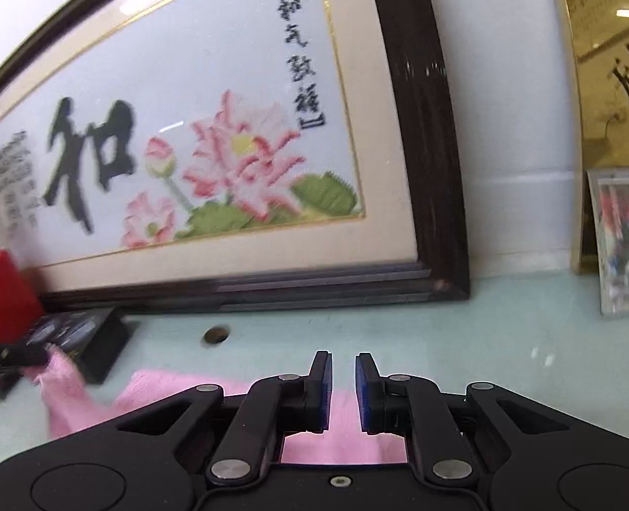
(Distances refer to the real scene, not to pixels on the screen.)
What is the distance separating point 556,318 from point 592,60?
0.832 feet

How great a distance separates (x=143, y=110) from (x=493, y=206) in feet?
1.355

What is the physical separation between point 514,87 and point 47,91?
0.607m

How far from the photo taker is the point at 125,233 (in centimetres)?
45.4

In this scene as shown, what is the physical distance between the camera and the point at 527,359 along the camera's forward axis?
10.88 inches

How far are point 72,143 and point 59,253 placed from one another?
0.189 metres

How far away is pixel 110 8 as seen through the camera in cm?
34.1

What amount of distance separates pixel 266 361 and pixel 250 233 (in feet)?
0.443

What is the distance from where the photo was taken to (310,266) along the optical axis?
39.3 centimetres

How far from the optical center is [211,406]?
0.082 m

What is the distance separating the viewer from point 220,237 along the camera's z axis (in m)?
0.413

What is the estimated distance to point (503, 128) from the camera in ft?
1.121

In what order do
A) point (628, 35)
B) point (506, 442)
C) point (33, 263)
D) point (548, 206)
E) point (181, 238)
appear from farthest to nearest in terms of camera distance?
1. point (33, 263)
2. point (181, 238)
3. point (548, 206)
4. point (628, 35)
5. point (506, 442)

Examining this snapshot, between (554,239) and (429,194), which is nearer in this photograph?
(429,194)

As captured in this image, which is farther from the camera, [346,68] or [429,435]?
[346,68]

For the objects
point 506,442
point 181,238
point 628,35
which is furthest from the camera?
point 181,238

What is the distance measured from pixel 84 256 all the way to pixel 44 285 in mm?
167

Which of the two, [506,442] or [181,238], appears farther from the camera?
[181,238]

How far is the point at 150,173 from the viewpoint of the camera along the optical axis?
1.347ft

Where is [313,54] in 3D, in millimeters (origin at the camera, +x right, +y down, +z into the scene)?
(-3, -185, 313)

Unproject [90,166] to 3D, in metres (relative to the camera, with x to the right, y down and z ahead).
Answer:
(-0.303, -0.121, 0.434)

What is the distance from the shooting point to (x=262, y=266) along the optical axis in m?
0.410

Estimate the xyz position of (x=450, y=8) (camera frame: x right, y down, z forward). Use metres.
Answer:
(0.125, -0.241, 0.290)
